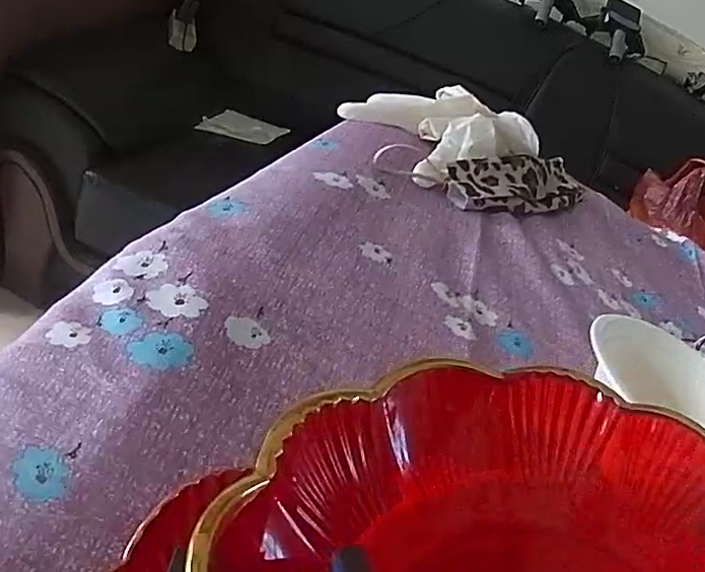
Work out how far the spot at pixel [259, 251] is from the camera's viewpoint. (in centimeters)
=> 32.3 cm
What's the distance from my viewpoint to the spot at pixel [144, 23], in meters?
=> 1.361 m
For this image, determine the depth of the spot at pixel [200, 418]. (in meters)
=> 0.224 m
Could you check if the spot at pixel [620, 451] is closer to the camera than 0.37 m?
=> yes
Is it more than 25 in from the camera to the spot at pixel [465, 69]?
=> yes
